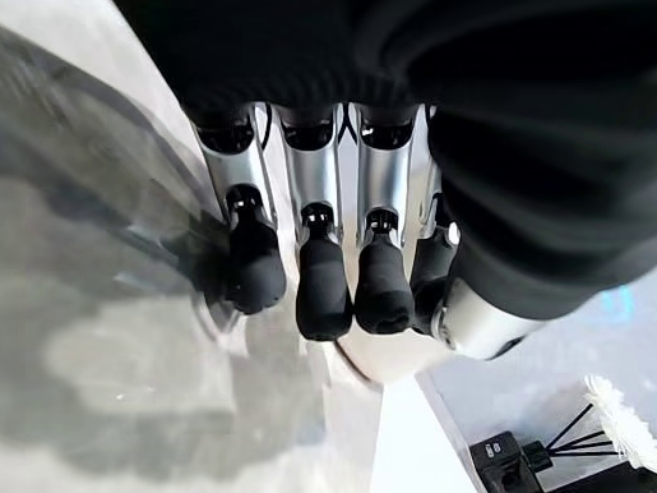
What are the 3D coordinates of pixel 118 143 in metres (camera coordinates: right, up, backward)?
(-0.058, 0.028, -0.118)

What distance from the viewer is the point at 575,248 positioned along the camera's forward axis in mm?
62

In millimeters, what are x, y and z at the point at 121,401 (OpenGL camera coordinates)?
(-41, -31, -82)

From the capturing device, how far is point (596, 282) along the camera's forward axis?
0.071m

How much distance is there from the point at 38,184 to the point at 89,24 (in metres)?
0.072

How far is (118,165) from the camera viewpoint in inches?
4.46

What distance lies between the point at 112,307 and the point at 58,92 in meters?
0.058

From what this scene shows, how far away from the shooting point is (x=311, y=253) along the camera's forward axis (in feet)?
0.428

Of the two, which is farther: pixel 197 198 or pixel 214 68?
pixel 197 198

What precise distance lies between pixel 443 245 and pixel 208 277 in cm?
7.7

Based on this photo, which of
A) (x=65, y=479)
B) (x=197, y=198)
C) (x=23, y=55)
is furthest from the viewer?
(x=197, y=198)

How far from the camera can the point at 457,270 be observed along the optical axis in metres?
0.090

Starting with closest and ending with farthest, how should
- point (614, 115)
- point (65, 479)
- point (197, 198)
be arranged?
point (614, 115) < point (65, 479) < point (197, 198)

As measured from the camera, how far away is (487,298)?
0.281 ft

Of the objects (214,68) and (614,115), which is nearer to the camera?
(614,115)

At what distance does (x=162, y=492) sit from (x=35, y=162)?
71 mm

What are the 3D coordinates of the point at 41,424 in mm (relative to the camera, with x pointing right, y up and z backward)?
(-46, -29, -67)

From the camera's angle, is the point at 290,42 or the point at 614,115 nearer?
the point at 614,115

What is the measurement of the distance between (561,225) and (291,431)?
0.374ft

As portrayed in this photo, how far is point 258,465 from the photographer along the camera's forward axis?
0.112 m

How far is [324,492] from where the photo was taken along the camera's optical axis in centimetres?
14.2

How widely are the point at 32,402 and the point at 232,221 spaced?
0.242 ft

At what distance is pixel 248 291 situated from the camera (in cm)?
12.2
